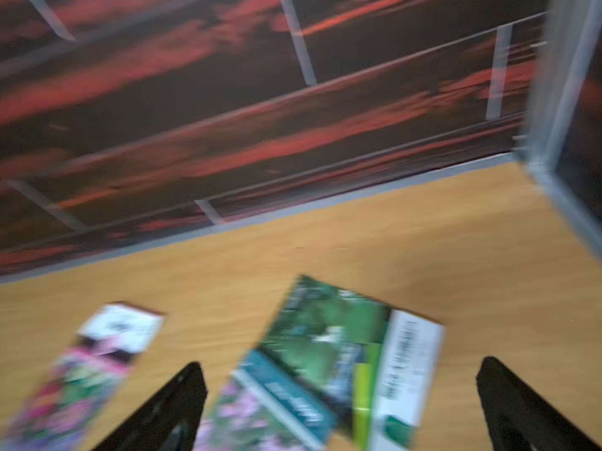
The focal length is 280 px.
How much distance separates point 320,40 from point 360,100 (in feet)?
0.27

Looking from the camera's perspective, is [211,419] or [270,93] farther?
[270,93]

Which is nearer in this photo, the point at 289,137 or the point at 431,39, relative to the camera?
the point at 431,39

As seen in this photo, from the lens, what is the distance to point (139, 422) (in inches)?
2.92

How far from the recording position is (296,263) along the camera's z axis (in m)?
0.38

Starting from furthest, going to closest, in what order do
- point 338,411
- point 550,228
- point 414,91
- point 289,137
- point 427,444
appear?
point 289,137
point 414,91
point 550,228
point 338,411
point 427,444

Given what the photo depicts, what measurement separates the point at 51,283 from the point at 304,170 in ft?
1.60

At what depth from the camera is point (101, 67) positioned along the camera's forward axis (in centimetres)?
35.0

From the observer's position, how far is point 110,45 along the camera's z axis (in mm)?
333

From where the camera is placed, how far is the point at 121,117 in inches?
15.48

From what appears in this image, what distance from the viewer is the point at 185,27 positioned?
0.31m

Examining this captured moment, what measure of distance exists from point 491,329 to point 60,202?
0.62m

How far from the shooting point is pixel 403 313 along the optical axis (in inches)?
10.91

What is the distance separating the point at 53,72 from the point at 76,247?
32.2 centimetres

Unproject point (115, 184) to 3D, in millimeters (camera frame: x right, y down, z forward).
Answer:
(-280, -59, 469)

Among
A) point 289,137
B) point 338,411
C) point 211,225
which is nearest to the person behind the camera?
point 338,411

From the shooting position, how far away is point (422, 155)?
0.40 m

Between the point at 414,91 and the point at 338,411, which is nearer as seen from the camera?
the point at 338,411

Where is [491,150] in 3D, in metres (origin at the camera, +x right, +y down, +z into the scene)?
(0.282, -0.103, 0.379)

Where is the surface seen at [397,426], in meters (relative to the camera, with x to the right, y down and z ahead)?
(0.079, 0.151, 0.224)

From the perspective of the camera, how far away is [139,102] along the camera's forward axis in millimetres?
377

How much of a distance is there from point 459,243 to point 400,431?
188 millimetres

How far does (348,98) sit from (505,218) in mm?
234
